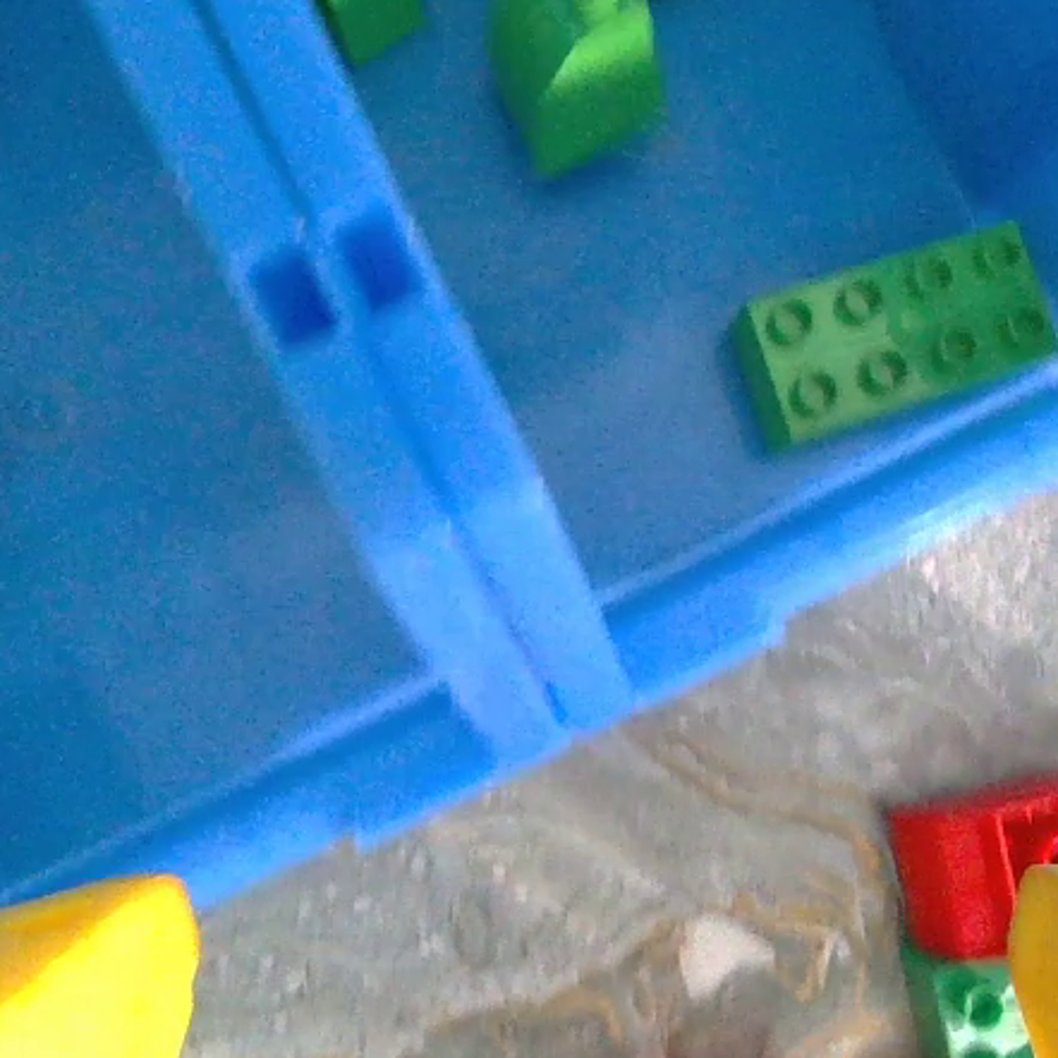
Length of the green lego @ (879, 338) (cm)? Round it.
7
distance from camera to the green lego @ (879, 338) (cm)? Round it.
20
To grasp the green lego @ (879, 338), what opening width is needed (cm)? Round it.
3
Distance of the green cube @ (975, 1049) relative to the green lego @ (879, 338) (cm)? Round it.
15
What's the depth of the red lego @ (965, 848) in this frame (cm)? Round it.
20
